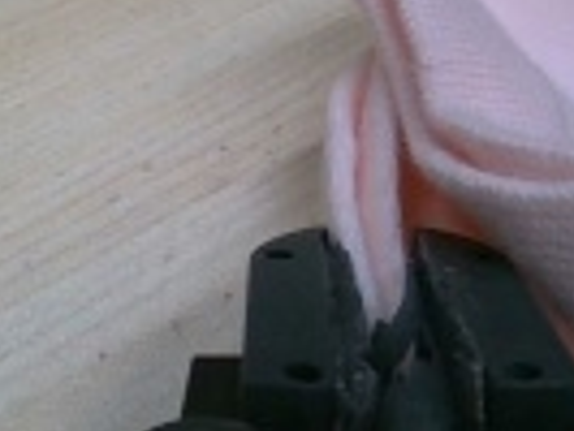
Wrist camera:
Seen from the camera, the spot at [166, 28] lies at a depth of 5.7 inches.
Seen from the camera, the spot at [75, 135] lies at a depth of 5.2 inches.
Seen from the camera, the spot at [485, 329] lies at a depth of 3.1 inches.
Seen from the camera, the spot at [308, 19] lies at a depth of 5.9 inches.
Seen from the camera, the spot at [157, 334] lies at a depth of 4.6 inches.
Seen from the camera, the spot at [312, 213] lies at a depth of 5.2 inches.
